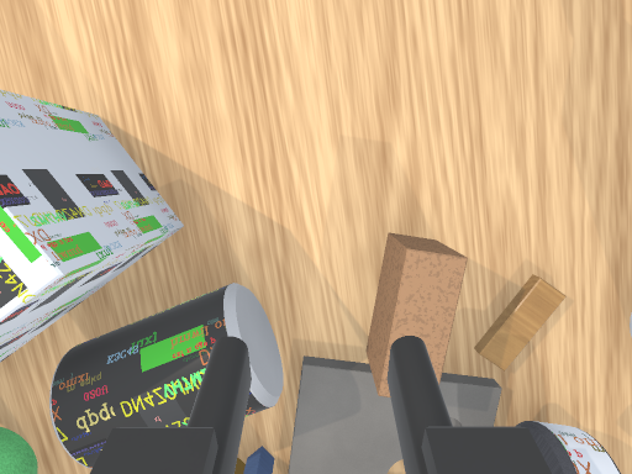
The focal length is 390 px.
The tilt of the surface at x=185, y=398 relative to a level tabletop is 2 degrees.
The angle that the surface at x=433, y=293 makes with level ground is 0 degrees.
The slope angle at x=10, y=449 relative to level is 74 degrees.
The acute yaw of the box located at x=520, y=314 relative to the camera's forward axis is 34 degrees.
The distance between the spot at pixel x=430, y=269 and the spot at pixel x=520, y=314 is 0.10 m.
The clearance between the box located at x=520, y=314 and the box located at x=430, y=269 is 0.04 m.
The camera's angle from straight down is 9 degrees.
